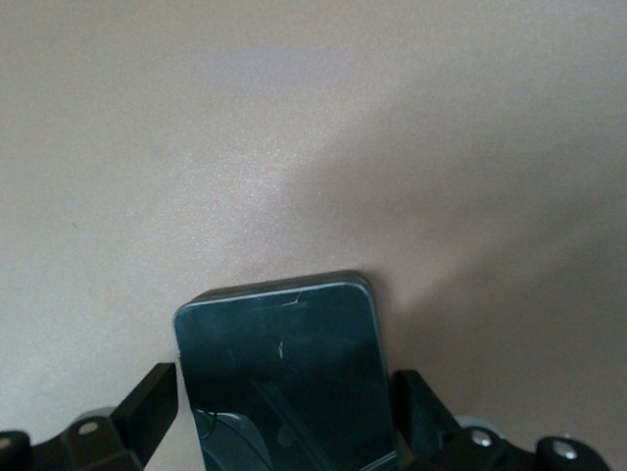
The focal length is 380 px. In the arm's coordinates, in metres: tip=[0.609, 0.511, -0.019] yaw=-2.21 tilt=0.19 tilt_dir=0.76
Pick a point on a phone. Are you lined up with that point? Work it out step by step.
Phone: at (284, 373)
Spot straight below the gripper: (291, 375)
Error right in the picture ≈ 0.006 m
Error up in the picture ≈ 0.014 m
Picture right, in the arm's axes = (cos(yaw), sin(yaw)) = (cos(-2.21), sin(-2.21)) = (-0.597, -0.803)
Picture up, in the arm's axes = (-sin(yaw), cos(yaw)) = (0.803, -0.597)
Move = error right × picture right + error up × picture up = 0.006 × (-0.597, -0.803) + 0.014 × (0.803, -0.597) = (0.008, -0.013) m
Target = tip + move = (0.609, 0.511) + (0.008, -0.013) = (0.617, 0.498) m
Distance to move = √(0.008² + (-0.013)²) = 0.015 m
Lined up (within 0.02 m)? 0.015 < 0.02, so yes
